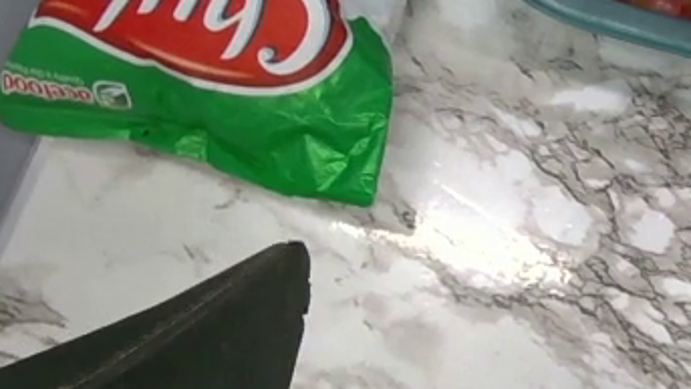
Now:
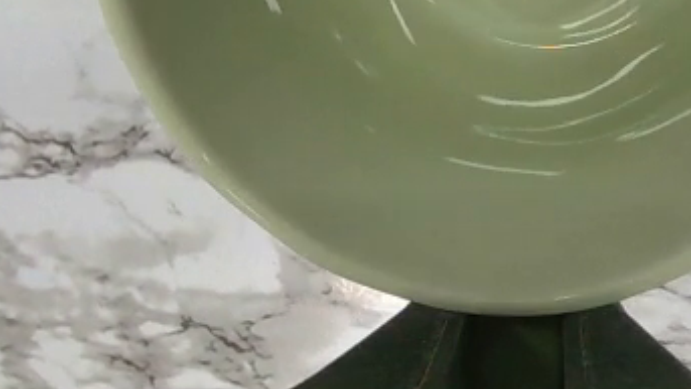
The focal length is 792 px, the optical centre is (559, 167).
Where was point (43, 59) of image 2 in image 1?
hidden
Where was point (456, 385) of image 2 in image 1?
on the gripper
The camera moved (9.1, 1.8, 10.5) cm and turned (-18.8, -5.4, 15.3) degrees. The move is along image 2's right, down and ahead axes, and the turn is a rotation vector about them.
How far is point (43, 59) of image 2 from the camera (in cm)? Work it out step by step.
Match in image 1: hidden, so can't triangulate
Depth by eye ≈ 29.0 cm
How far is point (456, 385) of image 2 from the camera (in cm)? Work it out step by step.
Match in image 1: it moves with the camera, so can't triangulate
Depth by eye ≈ 9.3 cm
